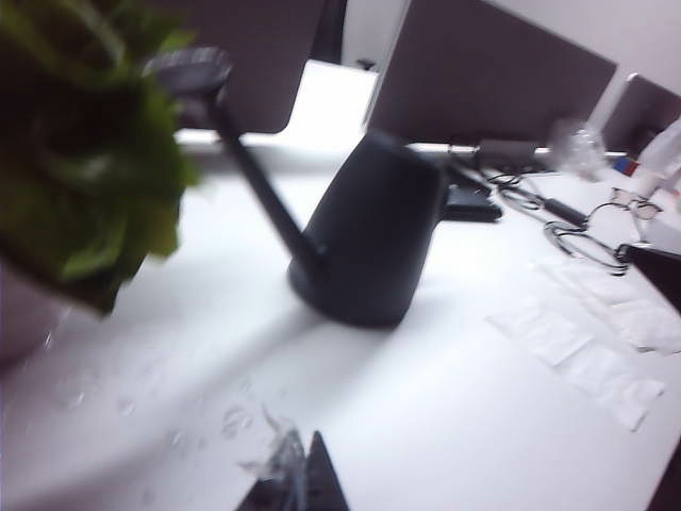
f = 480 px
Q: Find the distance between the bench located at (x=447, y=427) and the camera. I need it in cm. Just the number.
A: 40.5
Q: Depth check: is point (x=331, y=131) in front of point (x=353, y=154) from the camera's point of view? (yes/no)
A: No.
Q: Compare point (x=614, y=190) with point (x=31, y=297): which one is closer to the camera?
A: point (x=31, y=297)
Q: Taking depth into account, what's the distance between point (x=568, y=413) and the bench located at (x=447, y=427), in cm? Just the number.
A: 15.2
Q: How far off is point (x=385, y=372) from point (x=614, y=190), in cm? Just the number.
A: 141.5
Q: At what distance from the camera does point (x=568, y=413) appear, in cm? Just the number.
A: 47.7
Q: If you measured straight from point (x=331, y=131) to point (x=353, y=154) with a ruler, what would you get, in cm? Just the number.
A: 61.5
